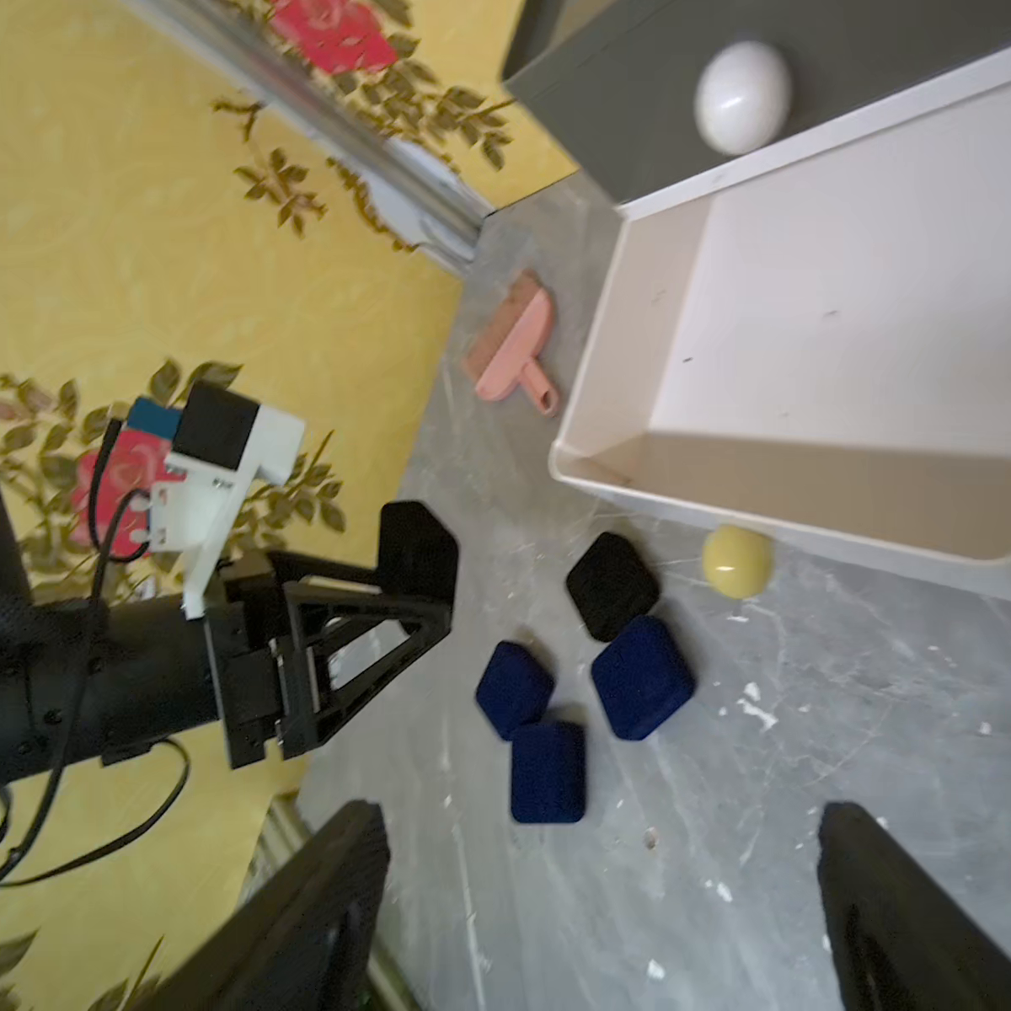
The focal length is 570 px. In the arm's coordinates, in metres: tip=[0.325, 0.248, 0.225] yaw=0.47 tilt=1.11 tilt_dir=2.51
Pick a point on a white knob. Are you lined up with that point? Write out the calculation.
White knob: at (745, 86)
Going straight down, the gripper lands at: (944, 827)
Offset right in the picture ≈ 0.035 m, after correcting for the viewing angle (in raw pixels, the point is left of the landing spot)
Offset up in the picture ≈ 0.201 m
Picture right, in the arm's axes = (cos(yaw), sin(yaw)) = (cos(0.47), sin(0.47)) = (0.892, 0.453)
Picture up, in the arm's axes = (-sin(yaw), cos(yaw)) = (-0.453, 0.892)
Move = offset right × picture right + offset up × picture up = 0.035 × (0.892, 0.453) + 0.201 × (-0.453, 0.892) = (-0.060, 0.195) m
New position = tip + move = (0.325, 0.248) + (-0.060, 0.195) = (0.265, 0.443) m
Length of the move = √((-0.060)² + 0.195²) = 0.204 m
Lined up (within 0.02 m)? 0.204 ≥ 0.02, so no
